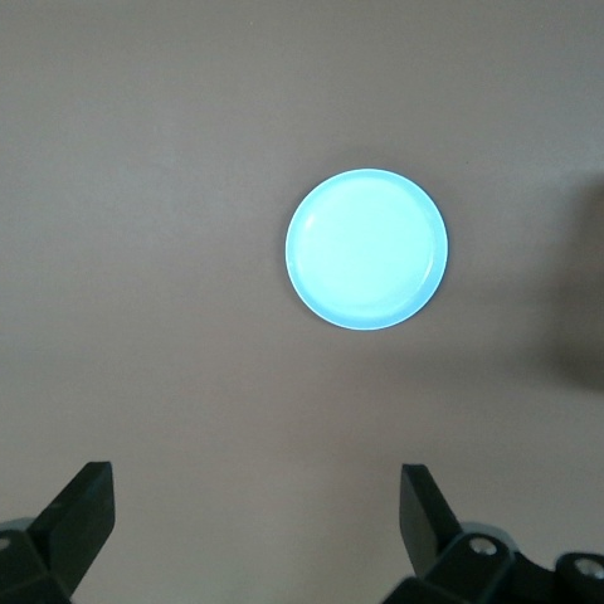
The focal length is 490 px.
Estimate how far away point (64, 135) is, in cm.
60.2
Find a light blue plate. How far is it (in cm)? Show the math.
Location: (365, 239)
Edges: (286, 249), (447, 249)
Size in pixels = 447 - 286 = 161 px
Real size ~ 18.6 cm
Depth = focal length * real size / size in pixels = 490 * 18.6 / 161 = 56.6 cm
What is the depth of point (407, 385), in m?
0.604
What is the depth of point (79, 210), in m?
0.614
